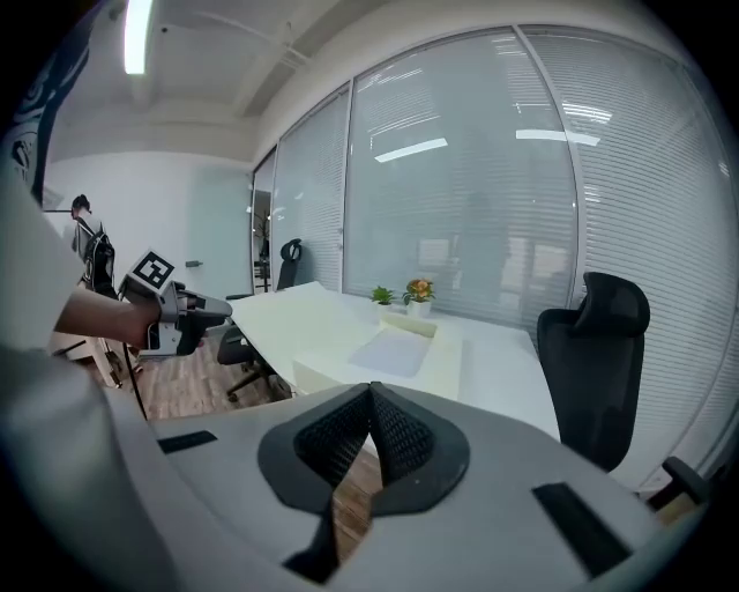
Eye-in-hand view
Which object has the greater depth, the spot at (386,179) or the box at (404,347)?
Answer: the spot at (386,179)
Need depth of the spot at (371,245) from the camera. (Unit: millimeters)
Answer: approx. 879 mm
Compare the spot at (440,238) with the spot at (338,281): which one is closer to the camera?
Answer: the spot at (440,238)
Compare the spot at (433,271) with the spot at (486,212): which one is closer to the camera?
Answer: the spot at (486,212)
What's the depth of the spot at (512,169) in this frame in millimeters?
Answer: approx. 448 mm
